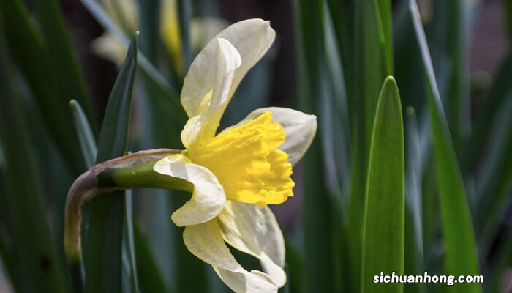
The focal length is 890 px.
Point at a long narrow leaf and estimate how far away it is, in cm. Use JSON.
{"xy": [84, 133], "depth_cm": 32.3}
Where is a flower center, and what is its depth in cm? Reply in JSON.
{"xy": [249, 162], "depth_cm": 28.5}
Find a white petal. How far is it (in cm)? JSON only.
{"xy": [215, 98], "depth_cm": 27.0}
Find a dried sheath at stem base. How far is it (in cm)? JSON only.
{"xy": [100, 187], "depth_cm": 27.7}
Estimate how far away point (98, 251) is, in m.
0.281
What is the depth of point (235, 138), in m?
0.286
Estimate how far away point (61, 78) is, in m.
0.385
